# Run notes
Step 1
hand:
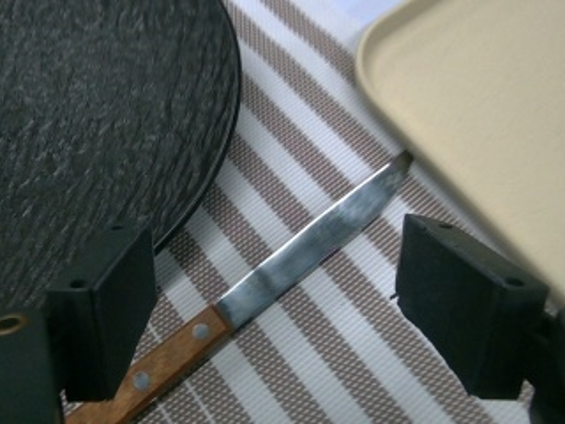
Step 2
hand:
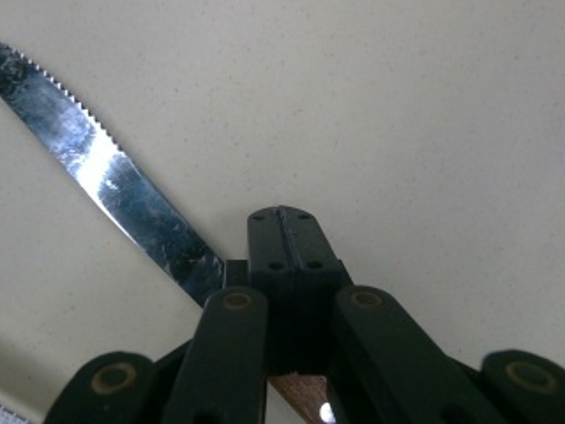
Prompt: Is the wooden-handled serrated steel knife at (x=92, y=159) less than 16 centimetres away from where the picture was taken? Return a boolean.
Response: True

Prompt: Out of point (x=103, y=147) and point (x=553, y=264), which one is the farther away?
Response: Point (x=553, y=264).

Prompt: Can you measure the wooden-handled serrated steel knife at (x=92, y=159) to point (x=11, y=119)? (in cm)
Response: 2.7 centimetres.

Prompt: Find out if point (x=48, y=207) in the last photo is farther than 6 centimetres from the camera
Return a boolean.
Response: True

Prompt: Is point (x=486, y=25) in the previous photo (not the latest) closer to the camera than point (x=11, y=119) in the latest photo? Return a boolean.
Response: False

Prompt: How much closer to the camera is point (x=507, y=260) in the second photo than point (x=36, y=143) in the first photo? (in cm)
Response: 3.1 centimetres.

